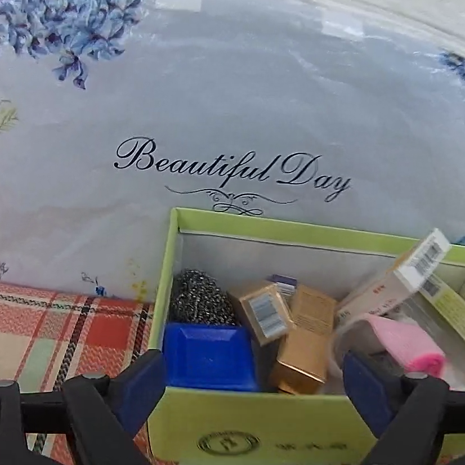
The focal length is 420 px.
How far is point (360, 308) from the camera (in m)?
0.273
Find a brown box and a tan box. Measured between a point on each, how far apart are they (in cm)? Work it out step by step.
Brown box: pixel (302, 362), depth ≈ 24.4 cm
Tan box: pixel (261, 306), depth ≈ 24.5 cm
Gap across the image ≈ 4.2 cm
Depth gap = 24.5 - 24.4 = 0.1 cm
Total distance = sqrt(gap across the image^2 + depth gap^2) = sqrt(4.2^2 + 0.1^2) = 4.2 cm
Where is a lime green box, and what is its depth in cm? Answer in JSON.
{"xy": [211, 430], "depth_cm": 21.3}
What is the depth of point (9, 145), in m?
0.265
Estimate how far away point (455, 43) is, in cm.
27.0
